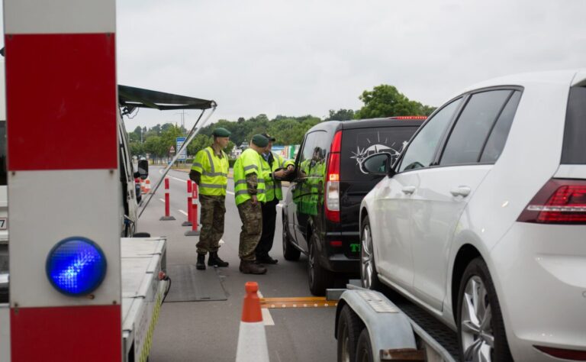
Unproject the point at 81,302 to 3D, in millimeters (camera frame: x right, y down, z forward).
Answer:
(-625, 359, 2197)

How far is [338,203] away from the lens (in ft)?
25.9

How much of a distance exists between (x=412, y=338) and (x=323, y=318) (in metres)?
3.80

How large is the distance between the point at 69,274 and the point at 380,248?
3.47m

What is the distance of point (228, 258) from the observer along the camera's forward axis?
12.0m

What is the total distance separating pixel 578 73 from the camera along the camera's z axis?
120 inches

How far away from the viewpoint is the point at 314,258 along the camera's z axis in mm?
8500

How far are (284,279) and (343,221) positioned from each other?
7.40ft

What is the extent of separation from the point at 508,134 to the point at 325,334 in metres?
3.99

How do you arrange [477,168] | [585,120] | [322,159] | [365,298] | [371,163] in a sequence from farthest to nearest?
[322,159], [371,163], [365,298], [477,168], [585,120]

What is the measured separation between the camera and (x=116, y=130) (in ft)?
7.19

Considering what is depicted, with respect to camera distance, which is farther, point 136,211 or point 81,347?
point 136,211

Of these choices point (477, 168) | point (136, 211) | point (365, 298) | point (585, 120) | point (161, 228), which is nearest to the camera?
point (585, 120)

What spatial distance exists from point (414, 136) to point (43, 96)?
3.33 m

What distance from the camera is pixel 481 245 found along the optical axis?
10.2 ft

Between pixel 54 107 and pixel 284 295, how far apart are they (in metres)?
6.74

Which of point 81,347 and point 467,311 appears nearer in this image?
point 81,347

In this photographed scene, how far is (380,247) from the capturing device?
539 cm

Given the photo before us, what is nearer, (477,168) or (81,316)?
(81,316)

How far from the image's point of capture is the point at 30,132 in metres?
2.12

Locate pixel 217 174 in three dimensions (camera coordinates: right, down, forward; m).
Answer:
(-1.06, -0.09, 10.50)

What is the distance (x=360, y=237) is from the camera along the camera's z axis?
249 inches

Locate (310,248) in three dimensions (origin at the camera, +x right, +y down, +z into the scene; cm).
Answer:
(21, 81, 892)
